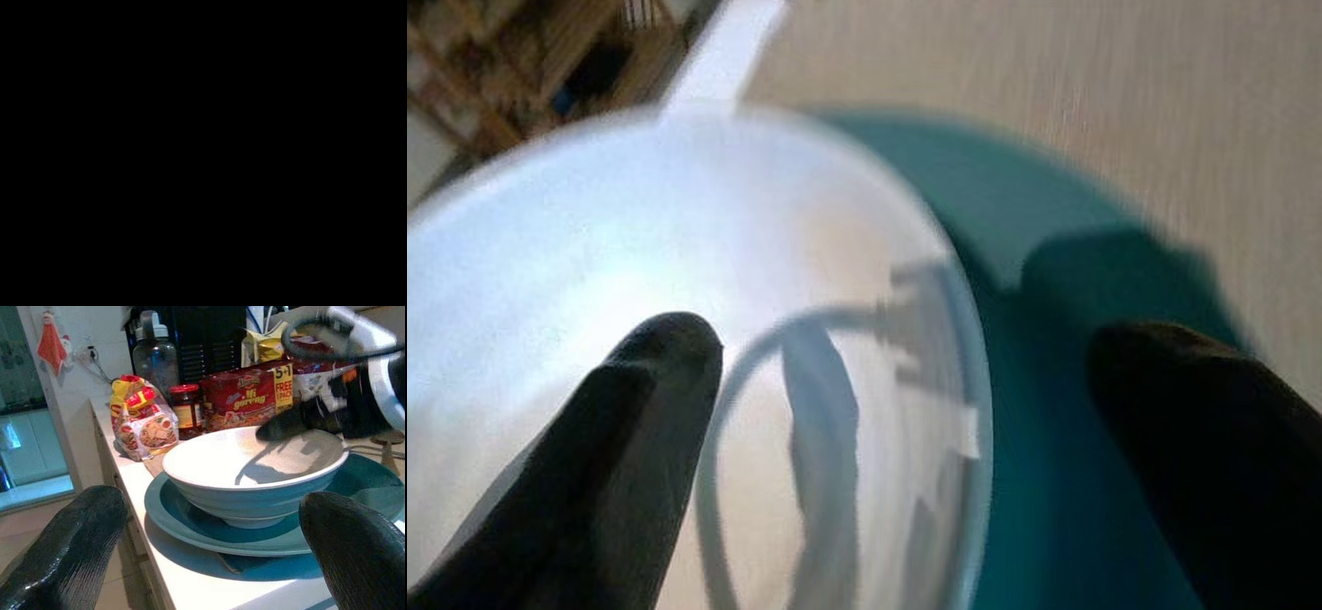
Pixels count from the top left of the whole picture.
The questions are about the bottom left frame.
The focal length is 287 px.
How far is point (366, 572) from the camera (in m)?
0.07
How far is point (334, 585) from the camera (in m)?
0.08
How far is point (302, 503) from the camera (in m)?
0.10
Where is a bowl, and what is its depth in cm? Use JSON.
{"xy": [258, 468], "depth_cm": 31.6}
